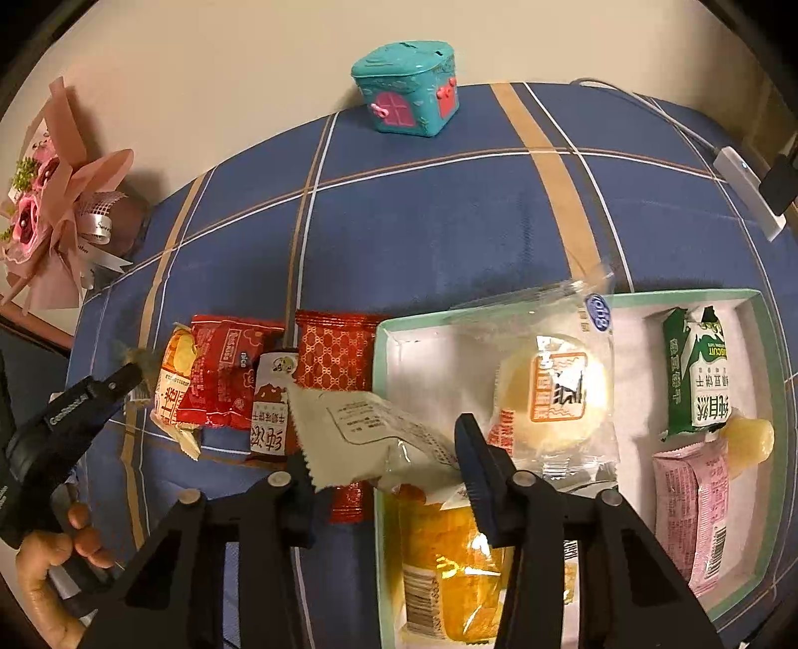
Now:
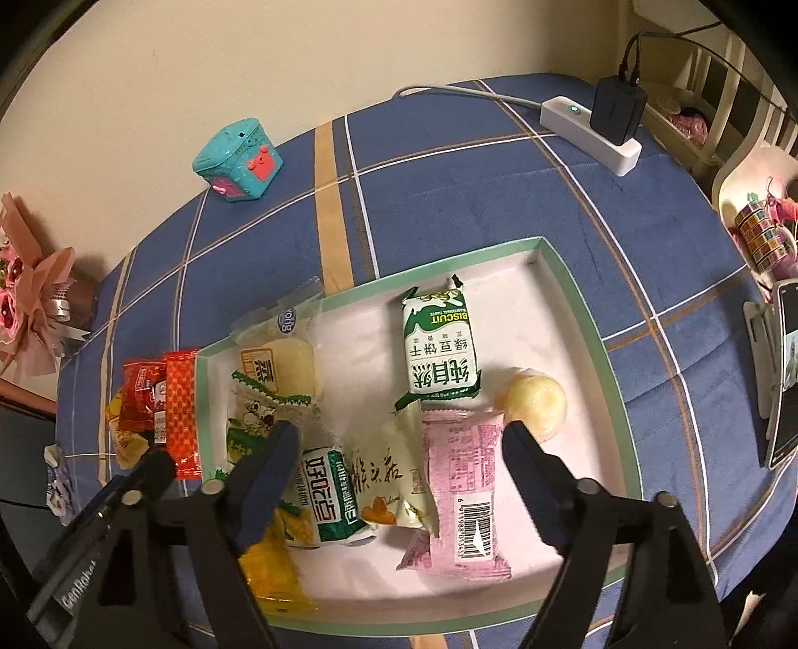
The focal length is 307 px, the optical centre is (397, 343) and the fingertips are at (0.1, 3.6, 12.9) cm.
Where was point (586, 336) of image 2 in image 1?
[772, 385]
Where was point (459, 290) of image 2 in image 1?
[719, 325]
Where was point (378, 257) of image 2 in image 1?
[626, 259]
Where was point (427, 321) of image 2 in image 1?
[706, 351]
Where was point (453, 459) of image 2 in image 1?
[714, 491]
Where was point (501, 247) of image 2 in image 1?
[739, 291]
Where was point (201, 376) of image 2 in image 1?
[380, 362]
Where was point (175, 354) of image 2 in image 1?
[316, 317]
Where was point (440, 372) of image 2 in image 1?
[713, 406]
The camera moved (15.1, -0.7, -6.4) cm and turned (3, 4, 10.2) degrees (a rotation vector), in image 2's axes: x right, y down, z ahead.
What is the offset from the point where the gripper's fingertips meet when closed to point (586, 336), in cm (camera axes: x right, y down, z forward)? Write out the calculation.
In image 1: (772, 385)
Lens distortion: too large to triangulate
Estimated depth ≈ 16.6 cm
Right of the camera ≈ 11.9 cm
Down from the camera ≈ -0.4 cm
From the fingertips = (right, down, depth) − fingertips = (11.9, -0.4, 16.6) − (0.1, 3.6, 12.9) = (11.8, -4.0, 3.7) cm
Would closing now pinch that exact spot? no
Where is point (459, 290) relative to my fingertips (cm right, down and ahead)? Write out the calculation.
In image 1: (719, 325)
Lens distortion: too large to triangulate
Estimated depth ≈ 18.8 cm
Right of the camera = (x − centre x) × depth ÷ focal length = (459 − 397) × 18.8 ÷ 307 = 3.8 cm
Down from the camera = (y − centre y) × depth ÷ focal length = (290 − 343) × 18.8 ÷ 307 = -3.2 cm
From the fingertips = (right, down, depth) − fingertips = (3.8, -3.2, 18.8) − (0.1, 3.6, 12.9) = (3.7, -6.8, 5.9) cm
Would closing now pinch that exact spot? no
